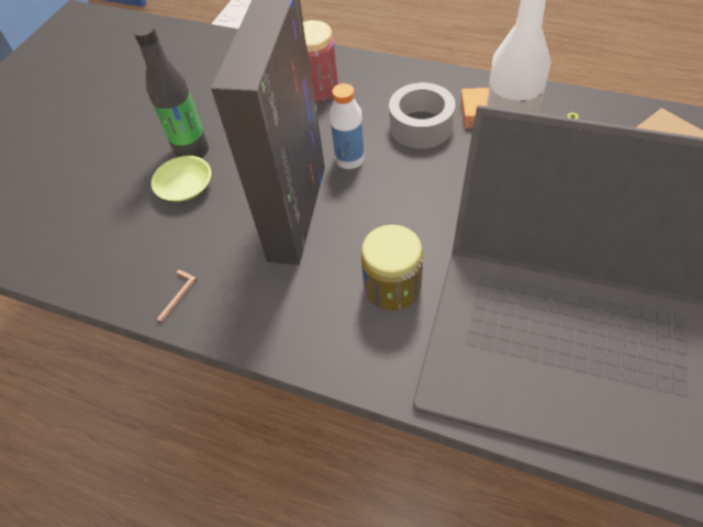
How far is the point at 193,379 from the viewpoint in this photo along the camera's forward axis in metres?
1.629

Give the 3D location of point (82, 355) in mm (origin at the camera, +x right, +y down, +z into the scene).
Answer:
(-774, 264, 1697)

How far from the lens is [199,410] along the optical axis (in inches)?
62.04

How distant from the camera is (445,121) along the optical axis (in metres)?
0.943

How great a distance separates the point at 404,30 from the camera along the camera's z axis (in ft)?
8.173

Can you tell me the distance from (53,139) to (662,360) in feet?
3.372

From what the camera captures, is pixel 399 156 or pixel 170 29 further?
pixel 170 29

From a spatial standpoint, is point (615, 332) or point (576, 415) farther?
point (615, 332)

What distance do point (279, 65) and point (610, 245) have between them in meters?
0.466

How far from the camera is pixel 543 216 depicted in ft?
2.488

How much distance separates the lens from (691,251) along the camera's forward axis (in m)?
0.724

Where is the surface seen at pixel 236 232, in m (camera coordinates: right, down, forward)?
(-0.175, -0.048, 0.898)

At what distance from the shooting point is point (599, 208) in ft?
2.392

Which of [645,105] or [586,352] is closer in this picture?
[586,352]

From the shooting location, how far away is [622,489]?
650 millimetres

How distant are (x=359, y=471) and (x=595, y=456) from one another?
0.884 m

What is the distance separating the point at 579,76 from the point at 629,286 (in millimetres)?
1723
